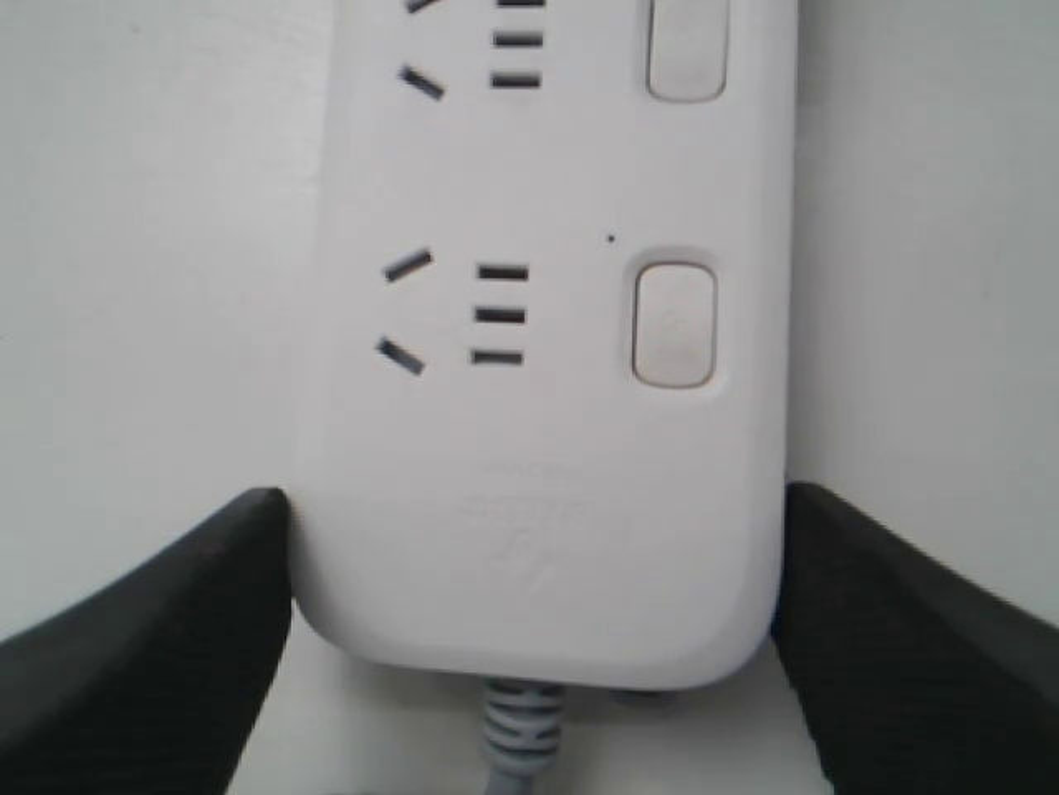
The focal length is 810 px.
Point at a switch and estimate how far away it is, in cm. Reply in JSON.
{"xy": [689, 28], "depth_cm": 12.0}
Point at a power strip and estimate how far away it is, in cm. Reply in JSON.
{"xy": [538, 481], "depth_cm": 11.1}
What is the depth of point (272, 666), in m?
0.10
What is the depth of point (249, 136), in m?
0.15
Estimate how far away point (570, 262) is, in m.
0.12
